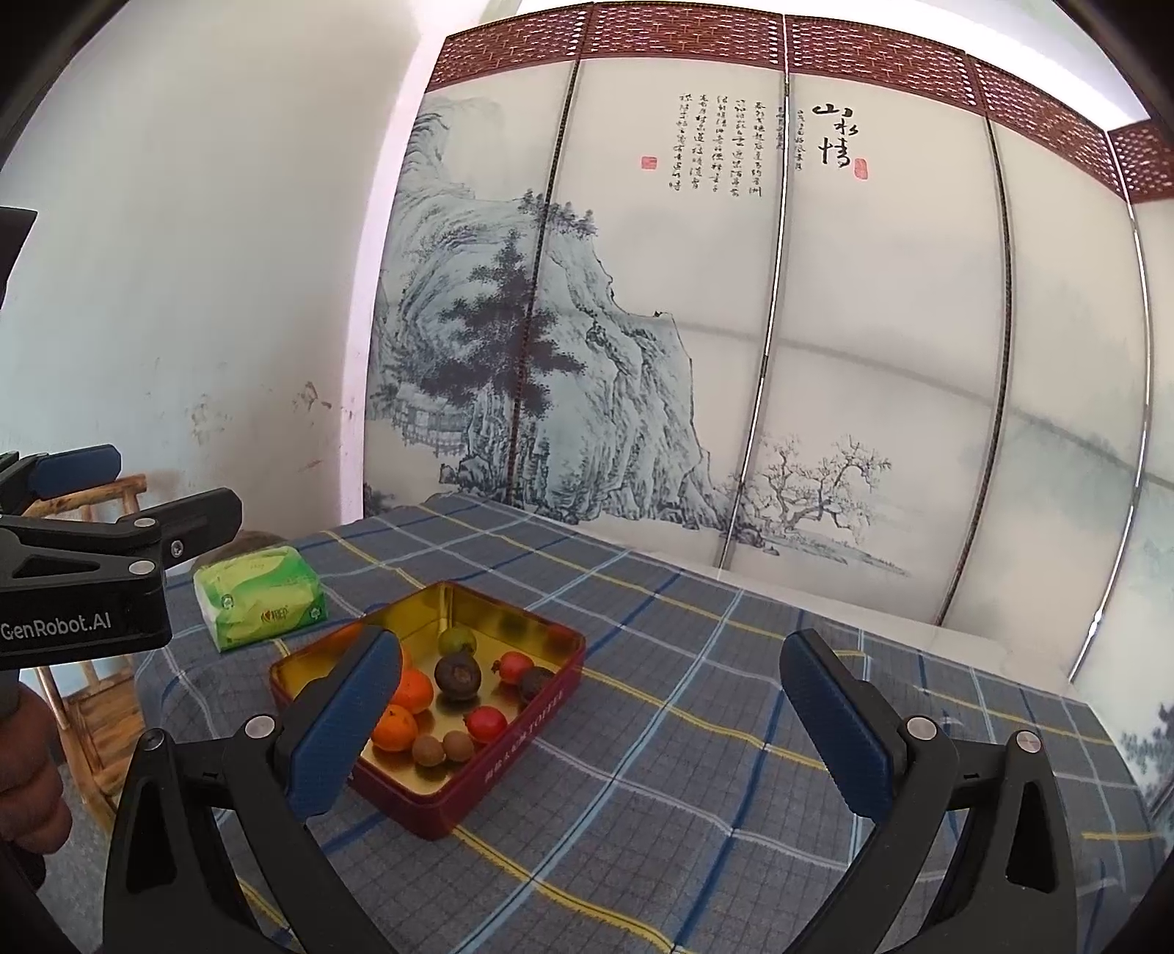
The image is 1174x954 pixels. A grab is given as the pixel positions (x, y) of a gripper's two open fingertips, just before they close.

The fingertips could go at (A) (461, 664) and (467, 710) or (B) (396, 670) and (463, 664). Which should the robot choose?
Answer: A

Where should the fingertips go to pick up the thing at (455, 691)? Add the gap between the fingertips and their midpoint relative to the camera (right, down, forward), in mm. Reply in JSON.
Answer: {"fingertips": [[423, 683], [492, 687]], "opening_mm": 62, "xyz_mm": [-115, 166, 362]}

